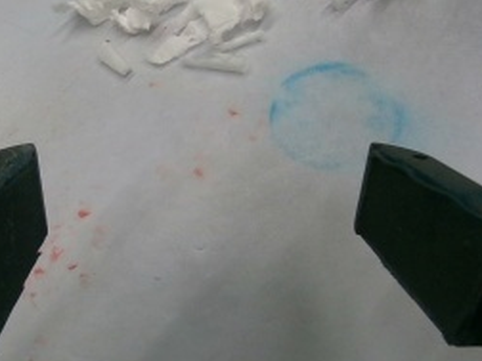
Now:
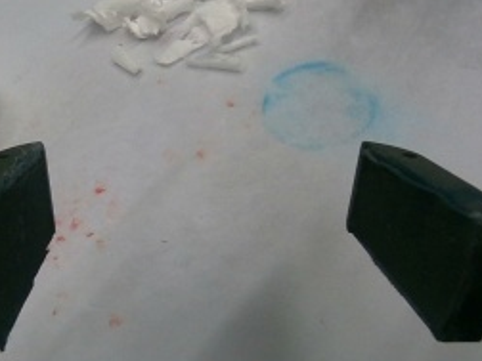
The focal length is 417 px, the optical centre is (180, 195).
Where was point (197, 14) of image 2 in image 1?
[195, 6]
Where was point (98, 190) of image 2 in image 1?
[82, 213]
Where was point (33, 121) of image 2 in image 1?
[10, 129]
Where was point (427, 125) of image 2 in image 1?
[464, 140]
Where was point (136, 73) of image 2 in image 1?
[126, 74]
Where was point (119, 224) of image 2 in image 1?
[105, 255]
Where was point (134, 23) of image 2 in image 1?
[123, 16]
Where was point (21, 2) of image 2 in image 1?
out of view
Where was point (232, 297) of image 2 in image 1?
[237, 349]
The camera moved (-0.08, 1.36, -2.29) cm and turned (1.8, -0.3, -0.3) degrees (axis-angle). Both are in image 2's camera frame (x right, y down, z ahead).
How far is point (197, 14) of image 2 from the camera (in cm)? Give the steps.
In image 1: (195, 6)
Lens distortion: small
Corrected for the turn = (195, 6) rotated by (-1.8, 0.3, 0.3) degrees = (198, 22)
Parallax in y = 22 − 14 = 8 px, too small to triangulate
Depth ≈ 21.7 cm
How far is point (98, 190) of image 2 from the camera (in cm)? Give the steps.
In image 1: (82, 213)
Lens distortion: small
Corrected for the turn = (82, 213) rotated by (-1.8, 0.3, 0.3) degrees = (84, 226)
Parallax in y = 226 − 190 = 36 px
Pixels from centre = 226 − 195 = 31 px
Depth = (focal length × move down − pixels from centre × move ahead) ÷ parallax = (417 × 1.36 − 31 × (-2.29)) ÷ 36 = (567.12 − (-70.99)) ÷ 36 = 638.11 ÷ 36 = 17.7 cm
